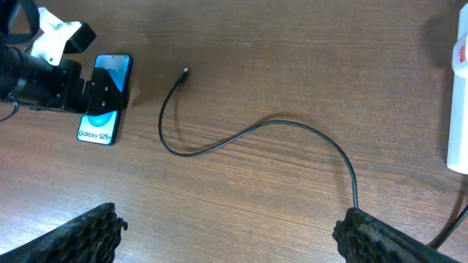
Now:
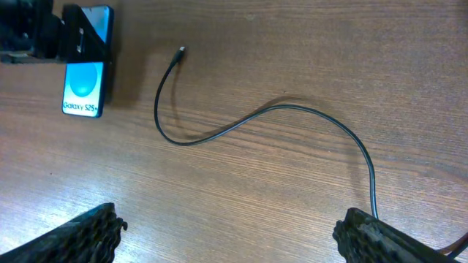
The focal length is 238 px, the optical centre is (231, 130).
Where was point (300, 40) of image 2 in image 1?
[290, 65]
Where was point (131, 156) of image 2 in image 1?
[134, 167]
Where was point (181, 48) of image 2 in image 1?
[185, 69]
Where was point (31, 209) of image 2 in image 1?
[30, 219]
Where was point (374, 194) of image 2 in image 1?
[357, 200]
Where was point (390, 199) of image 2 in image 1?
[371, 205]
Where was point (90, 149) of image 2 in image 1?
[94, 160]
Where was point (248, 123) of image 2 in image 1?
[244, 136]
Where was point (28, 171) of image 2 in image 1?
[30, 181]
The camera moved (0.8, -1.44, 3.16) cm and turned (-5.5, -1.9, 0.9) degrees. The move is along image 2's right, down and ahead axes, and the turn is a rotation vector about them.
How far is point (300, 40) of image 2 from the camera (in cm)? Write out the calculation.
Match in image 1: (290, 65)
Lens distortion: small
Without the rotation = (290, 65) rotated by (5.5, 1.9, -0.9) degrees = (299, 38)
Disparity in y = 38 - 40 = -2 px, too small to triangulate
Depth by eye ≈ 29.7 cm
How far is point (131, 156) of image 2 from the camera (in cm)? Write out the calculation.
Match in image 1: (134, 167)
Lens distortion: small
Without the rotation = (134, 167) rotated by (5.5, 1.9, -0.9) degrees = (144, 145)
Disparity in x = 144 - 131 = 13 px
Pixels from centre = 144 - 231 = -87 px
Depth = (focal length · move right - pixels from centre · move ahead) / disparity = (238 · 0.8 - (-87) · 3.16) / 13 = (190.4 - (-274.92)) / 13 = 465.32 / 13 = 35.8 cm
